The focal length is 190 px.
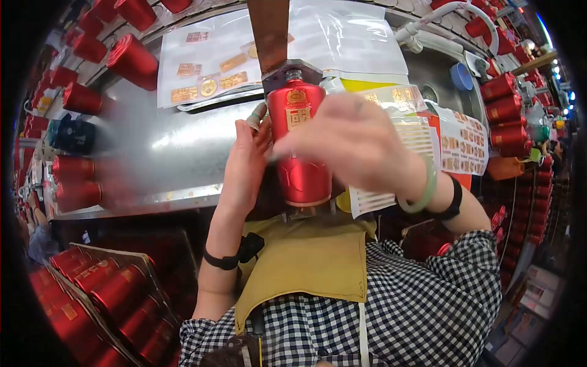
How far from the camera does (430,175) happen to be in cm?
17.7

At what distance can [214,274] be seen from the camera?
26.9 cm

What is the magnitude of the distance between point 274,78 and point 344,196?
9.89 inches

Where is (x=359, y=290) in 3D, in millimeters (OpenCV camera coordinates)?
(69, 132, 183)

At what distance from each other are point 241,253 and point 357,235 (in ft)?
0.674

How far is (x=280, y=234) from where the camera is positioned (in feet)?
1.163

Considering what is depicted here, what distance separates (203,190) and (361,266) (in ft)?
1.040

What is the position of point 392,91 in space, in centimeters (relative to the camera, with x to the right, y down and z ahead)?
(21.7, -20.2, 36.9)

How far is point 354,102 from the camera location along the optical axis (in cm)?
14.6

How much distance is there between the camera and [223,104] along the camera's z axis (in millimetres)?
336

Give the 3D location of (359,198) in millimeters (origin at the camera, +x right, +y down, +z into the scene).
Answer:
(119, 42, 361)

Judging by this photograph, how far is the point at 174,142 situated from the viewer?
13.47 inches

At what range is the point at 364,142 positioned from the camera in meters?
0.136

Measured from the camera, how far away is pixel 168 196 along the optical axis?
1.121ft

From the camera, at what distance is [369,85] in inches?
14.19
